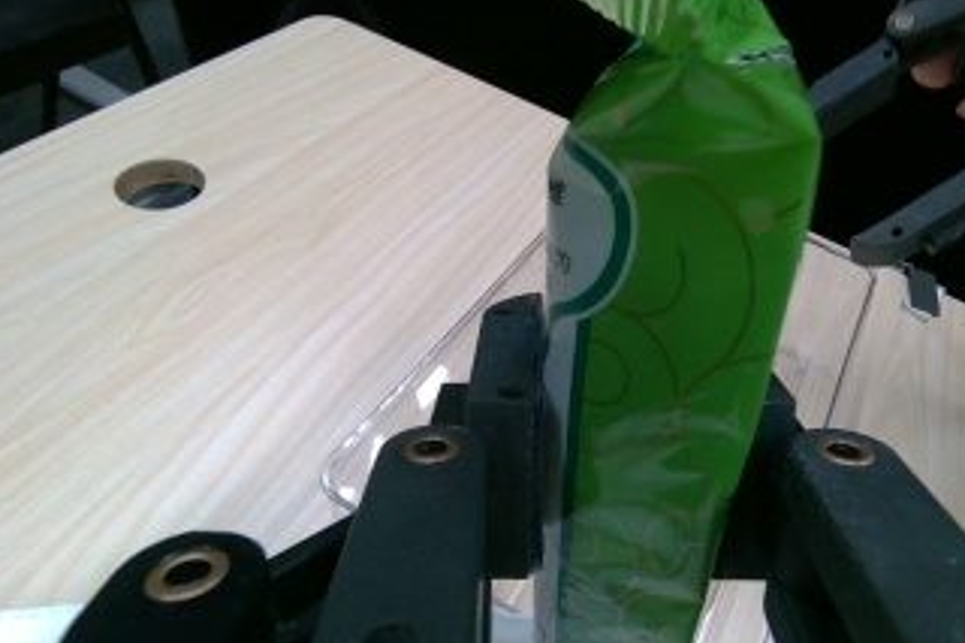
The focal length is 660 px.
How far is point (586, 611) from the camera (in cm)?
9.1
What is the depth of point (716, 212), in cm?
6.1
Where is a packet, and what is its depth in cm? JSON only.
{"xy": [683, 164], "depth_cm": 5.8}
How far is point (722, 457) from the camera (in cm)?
7.6
